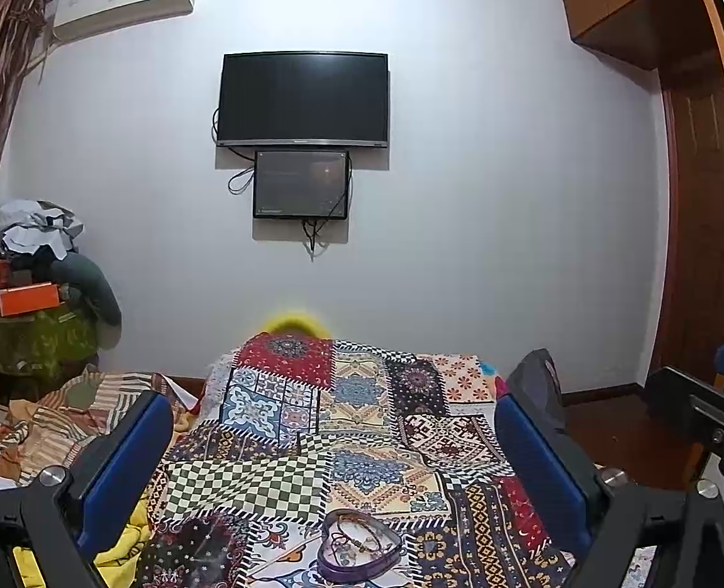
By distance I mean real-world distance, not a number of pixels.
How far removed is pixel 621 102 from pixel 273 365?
2257mm

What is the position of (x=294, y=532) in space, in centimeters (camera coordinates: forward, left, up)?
(42.0, 8.1, -30.6)

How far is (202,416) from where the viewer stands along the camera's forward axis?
2.496ft

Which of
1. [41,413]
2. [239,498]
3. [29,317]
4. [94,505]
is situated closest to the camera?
[94,505]

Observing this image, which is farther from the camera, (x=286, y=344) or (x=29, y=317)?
(x=29, y=317)

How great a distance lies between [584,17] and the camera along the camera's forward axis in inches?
54.13

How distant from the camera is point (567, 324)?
185.2cm

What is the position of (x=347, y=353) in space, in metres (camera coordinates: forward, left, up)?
(1.049, 0.039, -0.161)

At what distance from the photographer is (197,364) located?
1719 millimetres

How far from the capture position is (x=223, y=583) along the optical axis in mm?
333

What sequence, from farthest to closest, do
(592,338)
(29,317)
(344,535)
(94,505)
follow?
(592,338)
(29,317)
(344,535)
(94,505)

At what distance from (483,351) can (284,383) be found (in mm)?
1236

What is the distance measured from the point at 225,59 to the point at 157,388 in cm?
137.5

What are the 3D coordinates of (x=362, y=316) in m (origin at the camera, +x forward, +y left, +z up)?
(1.743, 0.000, -0.102)

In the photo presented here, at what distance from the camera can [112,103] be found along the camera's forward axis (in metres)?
1.424

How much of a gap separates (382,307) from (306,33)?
132.1 cm

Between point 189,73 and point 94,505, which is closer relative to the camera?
point 94,505

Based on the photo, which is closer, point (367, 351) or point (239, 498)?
point (239, 498)

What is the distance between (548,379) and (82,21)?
2949 millimetres

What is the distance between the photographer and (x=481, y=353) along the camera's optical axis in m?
1.834

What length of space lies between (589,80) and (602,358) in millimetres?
1567

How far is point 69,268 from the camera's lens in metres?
1.305

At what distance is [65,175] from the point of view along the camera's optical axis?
1.456m
